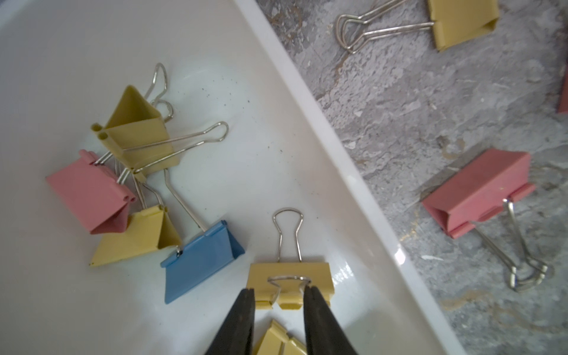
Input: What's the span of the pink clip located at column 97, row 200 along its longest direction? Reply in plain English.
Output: Estimated 4.9 centimeters.
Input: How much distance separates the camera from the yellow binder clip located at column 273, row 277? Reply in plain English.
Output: 12.0 centimeters or so.
